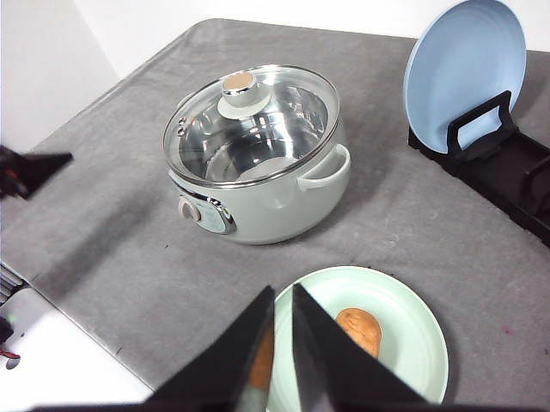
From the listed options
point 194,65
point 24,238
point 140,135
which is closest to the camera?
point 24,238

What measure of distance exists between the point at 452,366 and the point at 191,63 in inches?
33.07

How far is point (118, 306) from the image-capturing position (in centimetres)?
53.5

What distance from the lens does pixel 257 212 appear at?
1.535ft

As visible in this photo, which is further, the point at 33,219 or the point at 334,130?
the point at 33,219

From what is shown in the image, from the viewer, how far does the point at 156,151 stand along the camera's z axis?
2.443ft

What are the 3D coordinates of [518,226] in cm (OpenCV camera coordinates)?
(29.3, 2.6, 48.6)

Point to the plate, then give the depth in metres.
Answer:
[412,352], 0.410 metres

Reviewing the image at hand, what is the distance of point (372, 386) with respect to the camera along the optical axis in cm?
7.1

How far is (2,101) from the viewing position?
130.8 cm

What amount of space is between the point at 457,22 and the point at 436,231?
26.9cm

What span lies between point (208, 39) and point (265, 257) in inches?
27.63

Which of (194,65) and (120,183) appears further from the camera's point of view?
(194,65)

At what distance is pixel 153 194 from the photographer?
2.187 ft

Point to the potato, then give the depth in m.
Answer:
(359,331), 0.390 m

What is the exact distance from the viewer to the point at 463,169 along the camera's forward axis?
0.54m

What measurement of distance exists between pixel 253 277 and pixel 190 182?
0.15 metres

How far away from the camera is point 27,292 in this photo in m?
0.59

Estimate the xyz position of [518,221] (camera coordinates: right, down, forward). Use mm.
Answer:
(292, 21, 484)

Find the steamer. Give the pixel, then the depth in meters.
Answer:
(259, 163), 0.613 meters
